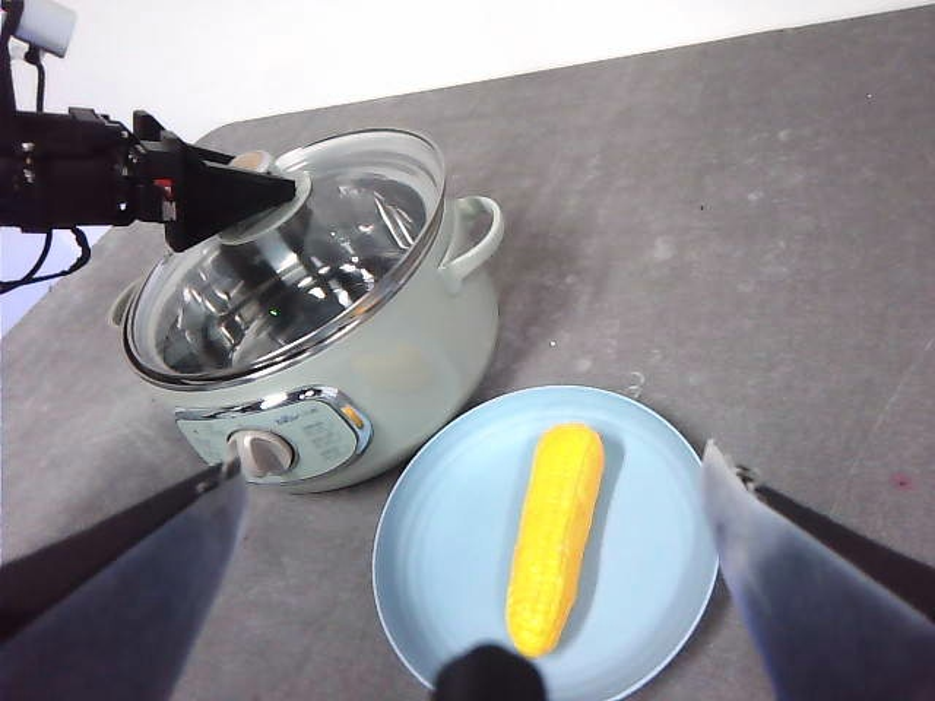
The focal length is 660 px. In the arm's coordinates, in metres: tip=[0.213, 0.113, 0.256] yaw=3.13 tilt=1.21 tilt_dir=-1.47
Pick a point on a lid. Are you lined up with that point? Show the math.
Lid: at (252, 300)
Where the gripper would land if lowered straight down: below the picture
Offset right in the picture ≈ -0.240 m
Offset up in the picture ≈ 0.337 m
Picture right, in the arm's axes = (cos(yaw), sin(yaw)) = (cos(3.13), sin(3.13)) = (-1.000, 0.012)
Picture up, in the arm's axes = (-sin(yaw), cos(yaw)) = (-0.012, -1.000)
Move = offset right × picture right + offset up × picture up = -0.240 × (-1.000, 0.012) + 0.337 × (-0.012, -1.000) = (0.236, -0.340) m
Goal = tip + move = (0.213, 0.113) + (0.236, -0.340) = (0.449, -0.227) m
Distance to move = √(0.236² + (-0.340)²) = 0.414 m
Lined up (within 0.02 m)? 0.414 ≥ 0.02, so no
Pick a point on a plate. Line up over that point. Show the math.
Plate: at (446, 532)
Where the gripper would land if lowered straight down: below the picture
Offset right in the picture ≈ -0.092 m
Offset up in the picture ≈ 0.145 m
Picture right, in the arm's axes = (cos(yaw), sin(yaw)) = (cos(3.13), sin(3.13)) = (-1.000, 0.012)
Picture up, in the arm's axes = (-sin(yaw), cos(yaw)) = (-0.012, -1.000)
Move = offset right × picture right + offset up × picture up = -0.092 × (-1.000, 0.012) + 0.145 × (-0.012, -1.000) = (0.090, -0.146) m
Goal = tip + move = (0.213, 0.113) + (0.090, -0.146) = (0.303, -0.033) m
Distance to move = √(0.090² + (-0.146)²) = 0.172 m
Already lined up (within 0.02 m)? 0.172 ≥ 0.02, so no
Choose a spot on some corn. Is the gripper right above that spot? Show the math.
Corn: at (566, 473)
Where the gripper would land if lowered straight down: below the picture
Offset right in the picture ≈ -0.009 m
Offset up in the picture ≈ 0.146 m
Picture right, in the arm's axes = (cos(yaw), sin(yaw)) = (cos(3.13), sin(3.13)) = (-1.000, 0.012)
Picture up, in the arm's axes = (-sin(yaw), cos(yaw)) = (-0.012, -1.000)
Move = offset right × picture right + offset up × picture up = -0.009 × (-1.000, 0.012) + 0.146 × (-0.012, -1.000) = (0.007, -0.146) m
Goal = tip + move = (0.213, 0.113) + (0.007, -0.146) = (0.220, -0.033) m
Distance to move = √(0.007² + (-0.146)²) = 0.146 m
Lined up (within 0.02 m)? 0.146 ≥ 0.02, so no
